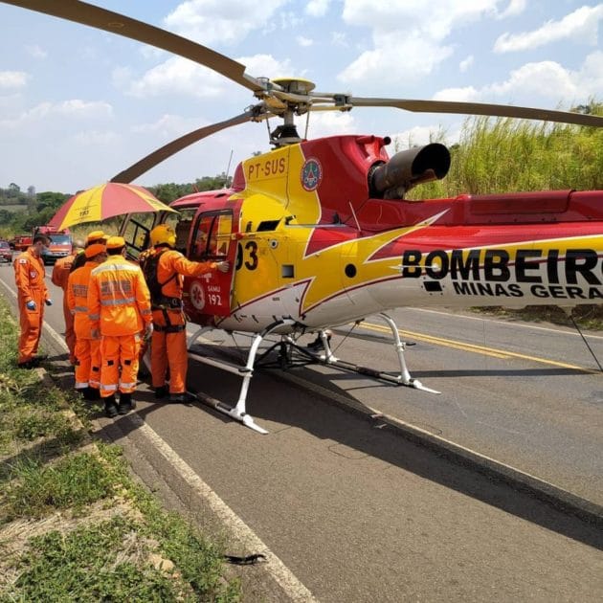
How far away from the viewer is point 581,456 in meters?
4.68

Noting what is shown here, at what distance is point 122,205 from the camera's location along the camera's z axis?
547 centimetres

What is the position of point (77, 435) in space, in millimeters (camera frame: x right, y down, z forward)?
(-2090, 1243, 4875)

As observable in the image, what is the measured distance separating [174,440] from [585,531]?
3.53 metres

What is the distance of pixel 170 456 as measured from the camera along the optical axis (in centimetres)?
471

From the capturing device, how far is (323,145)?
18.6ft

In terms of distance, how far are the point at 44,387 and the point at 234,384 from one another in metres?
2.36

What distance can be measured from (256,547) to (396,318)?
9.68 m

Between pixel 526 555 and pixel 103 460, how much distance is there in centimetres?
325

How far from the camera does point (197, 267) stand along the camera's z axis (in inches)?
239

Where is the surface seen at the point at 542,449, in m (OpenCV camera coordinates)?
(2.22, 1.36, 4.82)

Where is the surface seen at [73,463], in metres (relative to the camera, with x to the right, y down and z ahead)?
(-1.84, 1.31, 4.23)

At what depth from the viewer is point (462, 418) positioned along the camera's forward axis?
5.61 m

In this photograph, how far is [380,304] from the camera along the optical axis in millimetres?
5316

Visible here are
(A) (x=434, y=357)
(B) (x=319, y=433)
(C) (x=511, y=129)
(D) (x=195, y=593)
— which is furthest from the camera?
(C) (x=511, y=129)

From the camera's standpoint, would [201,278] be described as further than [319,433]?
Yes

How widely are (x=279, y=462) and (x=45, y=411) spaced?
8.85ft

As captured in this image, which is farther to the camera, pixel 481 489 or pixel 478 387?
pixel 478 387

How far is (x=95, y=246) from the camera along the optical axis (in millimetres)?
6453

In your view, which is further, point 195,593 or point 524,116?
point 524,116

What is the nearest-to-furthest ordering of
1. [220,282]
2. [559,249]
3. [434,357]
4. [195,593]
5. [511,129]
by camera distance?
[195,593]
[559,249]
[220,282]
[434,357]
[511,129]

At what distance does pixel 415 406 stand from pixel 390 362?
6.86 ft

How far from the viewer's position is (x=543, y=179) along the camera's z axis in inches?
543
